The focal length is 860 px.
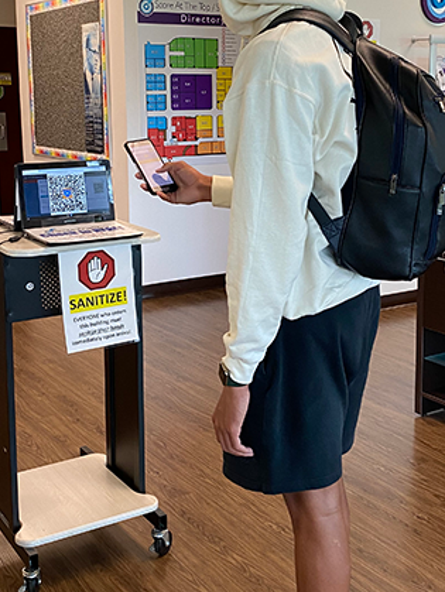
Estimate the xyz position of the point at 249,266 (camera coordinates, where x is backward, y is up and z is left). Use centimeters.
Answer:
(-152, 5, -5)

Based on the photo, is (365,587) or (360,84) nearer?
(360,84)

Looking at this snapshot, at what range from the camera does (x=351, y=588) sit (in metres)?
2.49

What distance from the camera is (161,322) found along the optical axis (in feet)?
17.5

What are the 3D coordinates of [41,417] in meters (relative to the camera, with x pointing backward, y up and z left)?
(-3.77, -0.52, 0.78)

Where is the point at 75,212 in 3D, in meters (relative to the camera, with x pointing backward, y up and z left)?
(-2.50, 0.24, 0.43)

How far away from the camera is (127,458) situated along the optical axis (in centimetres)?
276

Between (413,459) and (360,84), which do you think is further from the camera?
(413,459)

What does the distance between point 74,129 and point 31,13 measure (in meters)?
1.22

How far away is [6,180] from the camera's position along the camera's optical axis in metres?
9.30

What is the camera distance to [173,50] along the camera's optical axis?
18.7 feet

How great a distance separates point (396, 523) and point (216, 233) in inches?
143

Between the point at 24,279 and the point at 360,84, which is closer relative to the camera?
the point at 360,84

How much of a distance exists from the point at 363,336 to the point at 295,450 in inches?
10.5

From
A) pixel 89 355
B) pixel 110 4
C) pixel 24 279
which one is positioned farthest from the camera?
pixel 110 4

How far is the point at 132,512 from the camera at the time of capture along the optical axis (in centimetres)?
261

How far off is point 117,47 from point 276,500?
360cm

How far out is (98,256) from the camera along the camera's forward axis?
243 centimetres

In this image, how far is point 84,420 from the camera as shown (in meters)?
3.74

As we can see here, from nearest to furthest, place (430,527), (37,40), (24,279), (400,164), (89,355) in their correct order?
(400,164)
(24,279)
(430,527)
(89,355)
(37,40)

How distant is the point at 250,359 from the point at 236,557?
4.18 feet

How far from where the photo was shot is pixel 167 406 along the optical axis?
12.9ft

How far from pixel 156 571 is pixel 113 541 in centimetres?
24
